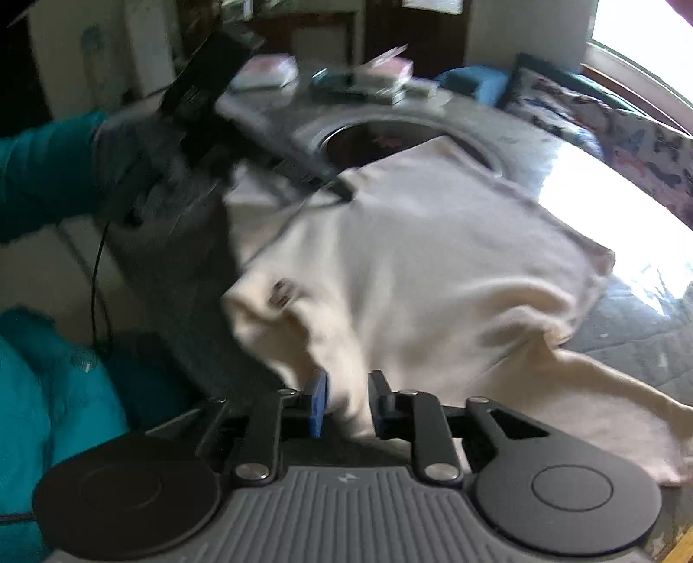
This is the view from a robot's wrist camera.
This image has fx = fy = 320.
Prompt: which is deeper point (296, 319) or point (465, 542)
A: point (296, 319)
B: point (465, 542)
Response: A

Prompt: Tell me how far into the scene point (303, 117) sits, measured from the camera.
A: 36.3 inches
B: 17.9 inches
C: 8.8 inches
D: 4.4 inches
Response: B

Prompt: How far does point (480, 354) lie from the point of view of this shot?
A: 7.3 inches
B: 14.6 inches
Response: A

